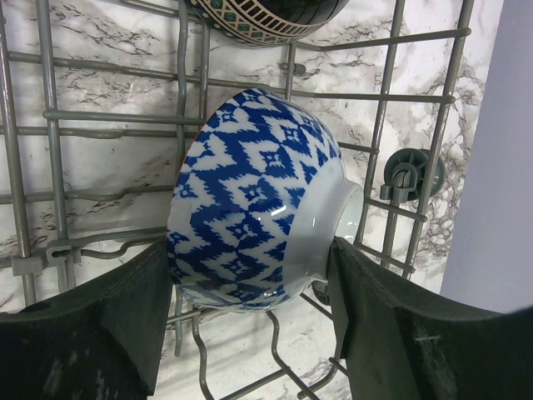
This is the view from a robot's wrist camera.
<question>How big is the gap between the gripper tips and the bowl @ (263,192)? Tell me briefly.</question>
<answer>Around 4.4 centimetres to the bowl @ (263,192).</answer>
